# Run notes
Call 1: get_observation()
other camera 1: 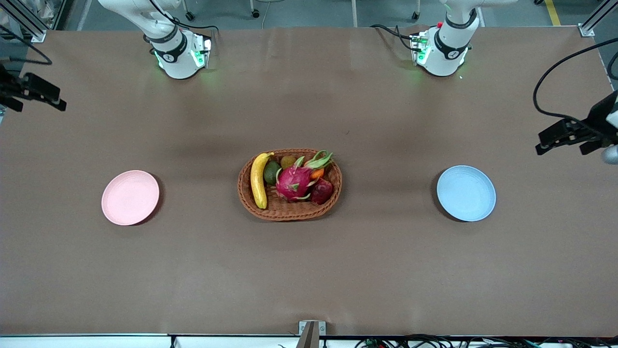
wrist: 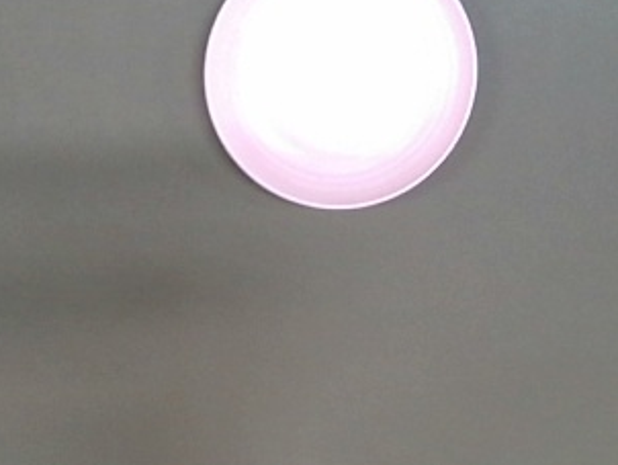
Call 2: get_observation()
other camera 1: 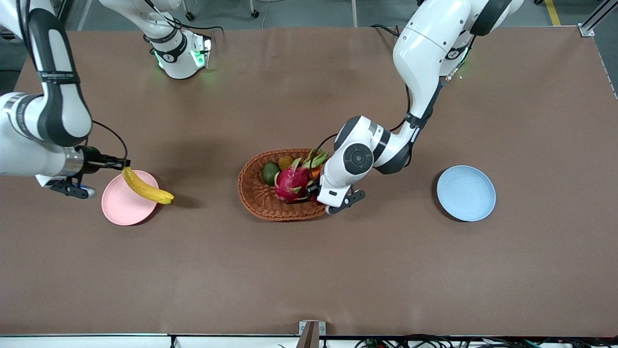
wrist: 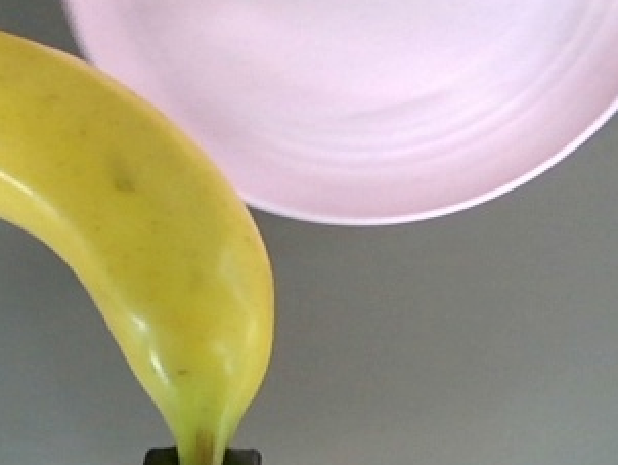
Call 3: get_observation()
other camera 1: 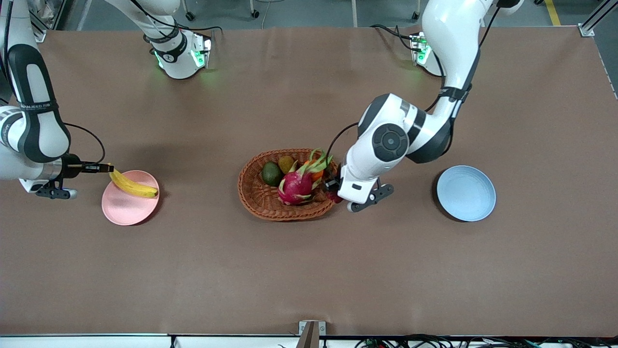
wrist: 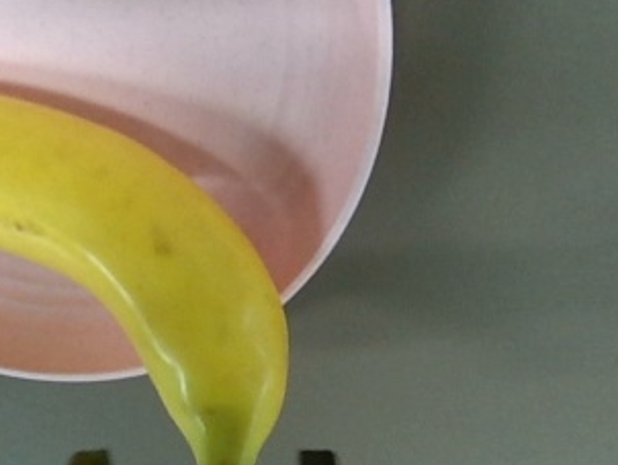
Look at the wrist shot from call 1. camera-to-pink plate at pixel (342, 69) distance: 59.0 centimetres.
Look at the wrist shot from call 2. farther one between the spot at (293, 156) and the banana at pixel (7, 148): The spot at (293, 156).
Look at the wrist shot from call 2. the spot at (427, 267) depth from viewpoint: 33.1 centimetres.
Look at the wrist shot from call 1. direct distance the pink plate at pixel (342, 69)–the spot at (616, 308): 29.4 centimetres.
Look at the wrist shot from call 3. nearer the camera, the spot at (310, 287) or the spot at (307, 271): The spot at (307, 271).
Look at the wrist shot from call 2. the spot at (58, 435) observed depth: 38.6 centimetres.
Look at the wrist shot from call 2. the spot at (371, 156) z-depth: 29.0 centimetres.
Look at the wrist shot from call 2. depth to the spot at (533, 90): 27.3 centimetres.
